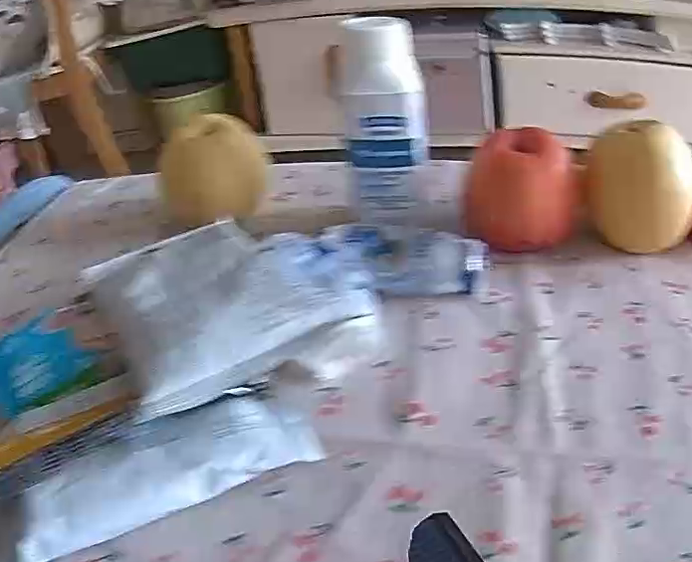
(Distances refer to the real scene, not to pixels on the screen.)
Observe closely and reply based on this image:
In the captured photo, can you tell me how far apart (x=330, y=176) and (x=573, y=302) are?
0.745 ft

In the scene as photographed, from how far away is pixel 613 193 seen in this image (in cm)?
34.5

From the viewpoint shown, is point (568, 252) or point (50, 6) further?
point (50, 6)

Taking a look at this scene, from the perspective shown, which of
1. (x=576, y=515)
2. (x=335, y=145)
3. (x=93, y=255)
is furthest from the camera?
(x=335, y=145)

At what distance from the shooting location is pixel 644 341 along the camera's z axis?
0.976 feet

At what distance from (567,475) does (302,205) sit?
27.8cm

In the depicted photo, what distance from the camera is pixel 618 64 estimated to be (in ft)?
4.047

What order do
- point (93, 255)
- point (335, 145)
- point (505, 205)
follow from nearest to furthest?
1. point (505, 205)
2. point (93, 255)
3. point (335, 145)

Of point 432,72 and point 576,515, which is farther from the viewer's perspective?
point 432,72

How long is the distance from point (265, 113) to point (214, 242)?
3.944 feet

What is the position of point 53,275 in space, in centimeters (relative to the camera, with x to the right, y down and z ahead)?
(-20.9, -0.7, 40.7)

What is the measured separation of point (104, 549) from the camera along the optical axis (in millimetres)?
218

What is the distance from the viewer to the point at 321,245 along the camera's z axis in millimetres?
339

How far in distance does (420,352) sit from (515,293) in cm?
7.3

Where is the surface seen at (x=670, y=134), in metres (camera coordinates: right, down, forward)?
(0.203, -0.091, 0.329)

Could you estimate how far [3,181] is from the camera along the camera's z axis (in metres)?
1.639

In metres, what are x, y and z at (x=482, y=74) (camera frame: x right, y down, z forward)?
(0.319, -0.451, 1.282)

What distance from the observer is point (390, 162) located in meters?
0.365

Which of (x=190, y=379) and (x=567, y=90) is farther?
(x=567, y=90)

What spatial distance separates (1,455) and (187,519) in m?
0.085

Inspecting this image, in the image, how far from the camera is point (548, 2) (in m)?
1.213

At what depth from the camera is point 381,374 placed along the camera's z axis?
0.295 meters

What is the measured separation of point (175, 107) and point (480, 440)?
1443 mm
